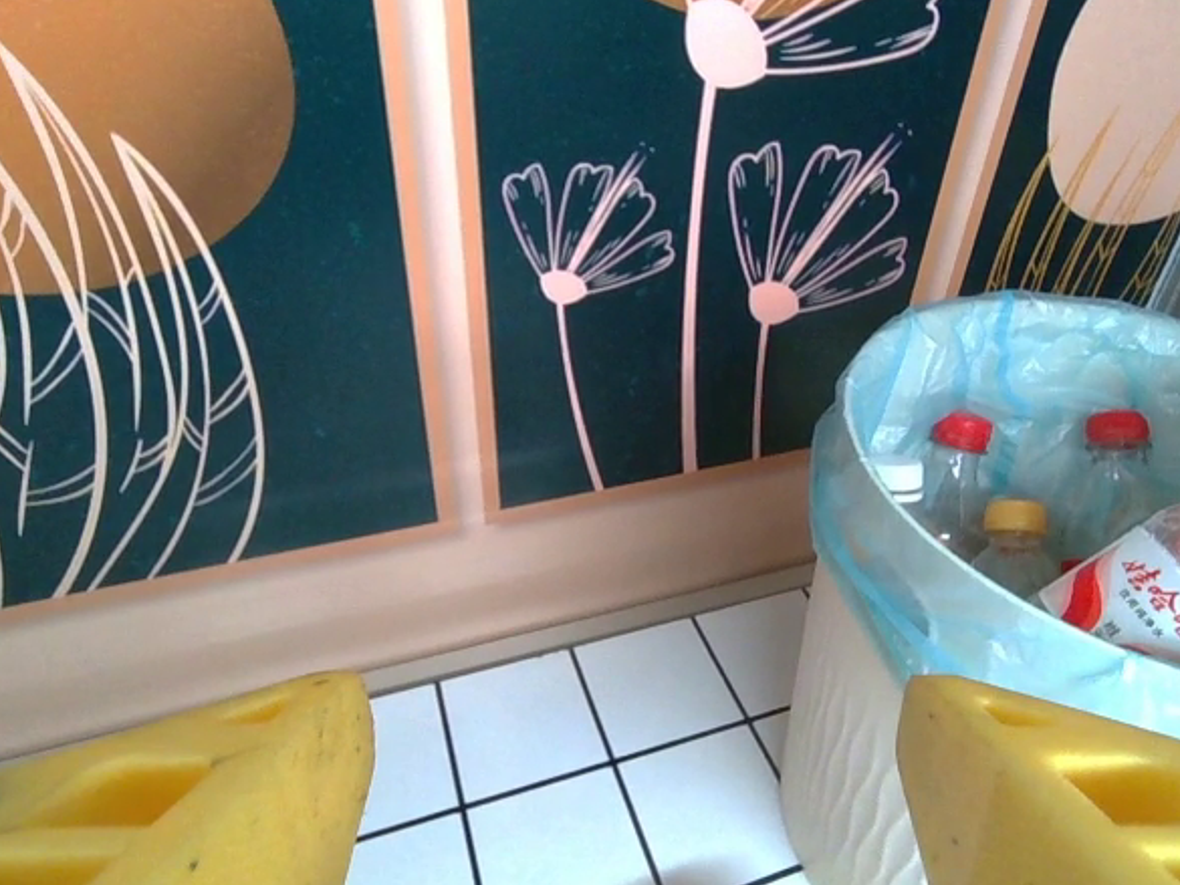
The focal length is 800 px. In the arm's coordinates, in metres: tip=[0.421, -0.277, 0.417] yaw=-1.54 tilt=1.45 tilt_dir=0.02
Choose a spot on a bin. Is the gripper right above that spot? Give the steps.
Bin: pixel (870, 718)
Where the gripper would land: below the picture
Gap right in the picture ≈ 0.120 m
Gap up in the picture ≈ 0.163 m
Picture right, in the arm's axes = (cos(yaw), sin(yaw)) = (cos(-1.54), sin(-1.54)) = (0.031, -1.000)
Picture up, in the arm's axes = (-sin(yaw), cos(yaw)) = (1.000, 0.031)
Move = gap right * picture right + gap up * picture up = 0.120 * (0.031, -1.000) + 0.163 * (1.000, 0.031) = (0.167, -0.115) m
New position = tip + move = (0.421, -0.277) + (0.167, -0.115) = (0.588, -0.392) m
Length of the move = sqrt(0.167^2 + (-0.115)^2) = 0.203 m
Lined up (within 0.02 m)? 0.203 >= 0.02, so no
